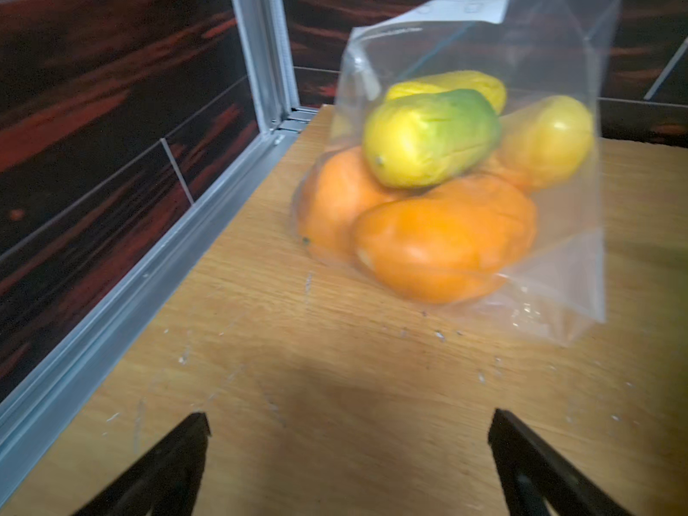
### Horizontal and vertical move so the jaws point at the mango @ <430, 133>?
Right by 1.7 inches and up by 3.0 inches

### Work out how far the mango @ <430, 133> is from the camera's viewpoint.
5.8 inches

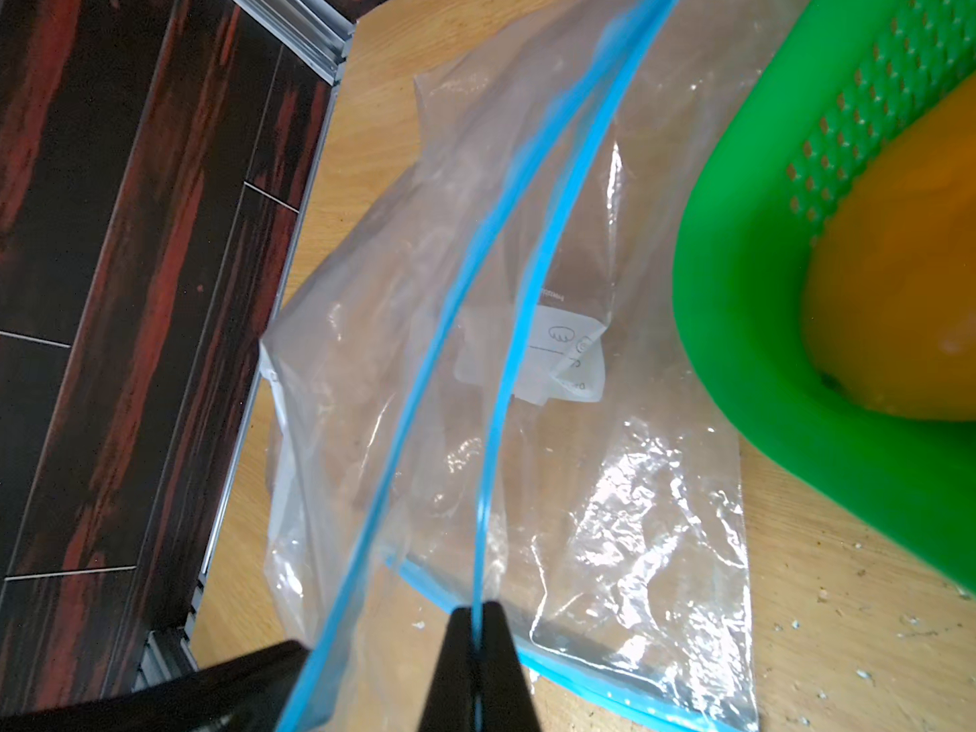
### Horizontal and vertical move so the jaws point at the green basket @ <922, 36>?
Right by 5.3 inches and up by 4.4 inches

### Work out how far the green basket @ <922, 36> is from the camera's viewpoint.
5.3 inches

